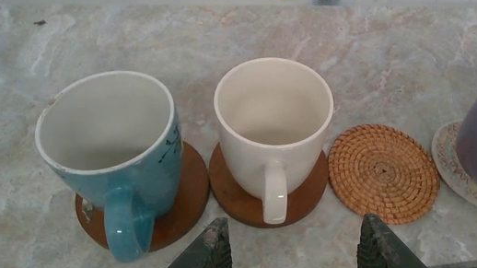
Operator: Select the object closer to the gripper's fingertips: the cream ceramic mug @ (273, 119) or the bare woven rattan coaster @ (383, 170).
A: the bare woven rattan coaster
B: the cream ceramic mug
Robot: B
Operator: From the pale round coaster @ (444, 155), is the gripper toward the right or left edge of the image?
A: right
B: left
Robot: B
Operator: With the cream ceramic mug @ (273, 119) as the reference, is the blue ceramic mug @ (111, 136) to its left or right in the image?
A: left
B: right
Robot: A
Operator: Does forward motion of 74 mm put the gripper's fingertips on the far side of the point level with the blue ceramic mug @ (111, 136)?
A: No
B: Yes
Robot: A
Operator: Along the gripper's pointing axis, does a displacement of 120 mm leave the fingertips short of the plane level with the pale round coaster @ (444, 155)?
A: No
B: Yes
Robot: B
